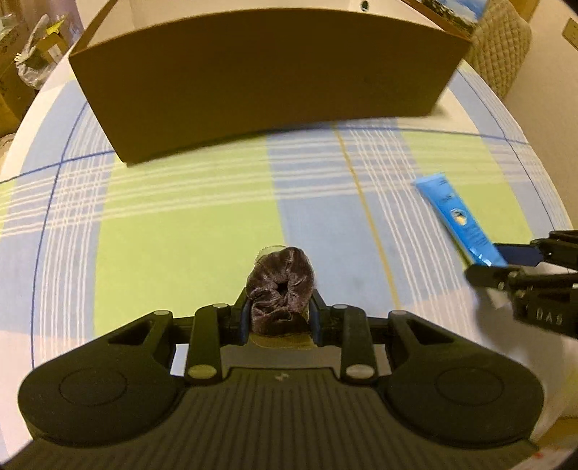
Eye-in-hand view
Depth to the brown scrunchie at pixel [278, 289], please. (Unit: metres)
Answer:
About 0.135 metres.
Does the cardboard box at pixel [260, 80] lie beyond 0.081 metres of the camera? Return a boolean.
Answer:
true
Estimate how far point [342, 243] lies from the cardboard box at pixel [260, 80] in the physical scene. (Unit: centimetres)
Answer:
The distance is about 13.7 centimetres.
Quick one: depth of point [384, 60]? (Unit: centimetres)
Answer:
Around 18.5 centimetres.
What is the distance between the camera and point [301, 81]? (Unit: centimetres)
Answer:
Roughly 19.1 centimetres.
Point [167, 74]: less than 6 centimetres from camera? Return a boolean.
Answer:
false
